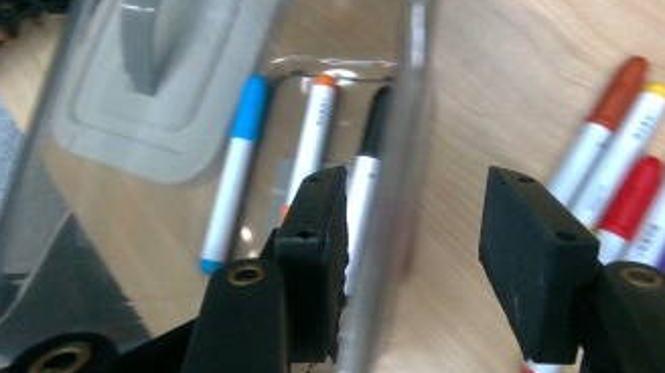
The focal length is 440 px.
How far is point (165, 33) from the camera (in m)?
0.339
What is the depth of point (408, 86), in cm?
15.0
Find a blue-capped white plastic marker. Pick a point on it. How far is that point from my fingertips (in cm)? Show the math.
Where the fingertips would meet: pixel (407, 209), depth ≈ 11.2 cm
Blue-capped white plastic marker: pixel (246, 128), depth ≈ 29.4 cm
Forward = object depth - fingertip depth = 29.4 - 11.2 = 18.2 cm
Right of the fingertips ≈ -9.3 cm
Down from the fingertips ≈ -4.3 cm
Distance = √(forward² + right² + down²) = √(18.2² + (-9.3)² + (-4.3)²) = 20.9 cm
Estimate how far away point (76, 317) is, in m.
0.317
